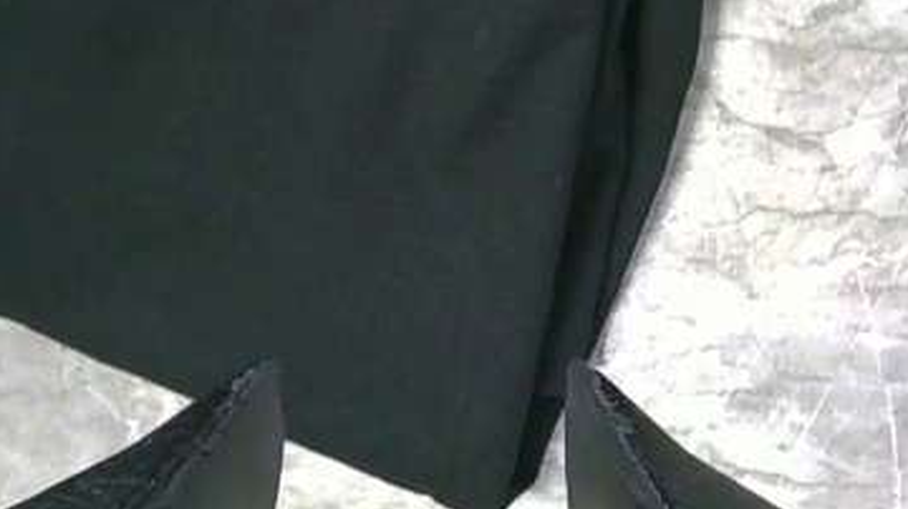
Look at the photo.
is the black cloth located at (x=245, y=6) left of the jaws yes
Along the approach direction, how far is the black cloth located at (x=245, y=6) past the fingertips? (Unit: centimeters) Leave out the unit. 15.1
